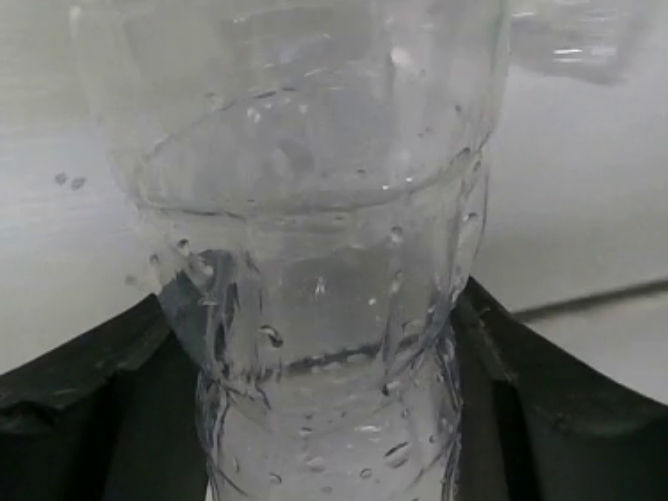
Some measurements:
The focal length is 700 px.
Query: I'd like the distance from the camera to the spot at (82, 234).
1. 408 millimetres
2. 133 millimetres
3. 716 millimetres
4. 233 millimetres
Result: 4.
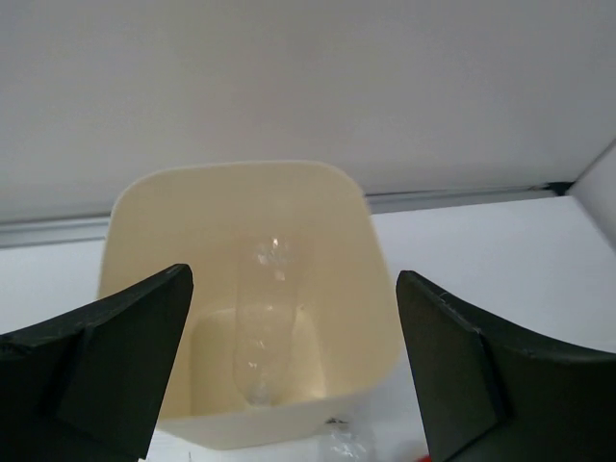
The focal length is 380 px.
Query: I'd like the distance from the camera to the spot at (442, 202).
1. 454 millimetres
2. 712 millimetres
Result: 2.
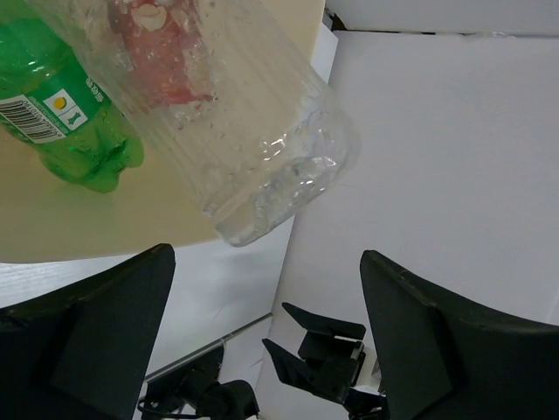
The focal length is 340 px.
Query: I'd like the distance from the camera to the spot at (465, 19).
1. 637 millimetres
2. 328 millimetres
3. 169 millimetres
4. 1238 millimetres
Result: 1.
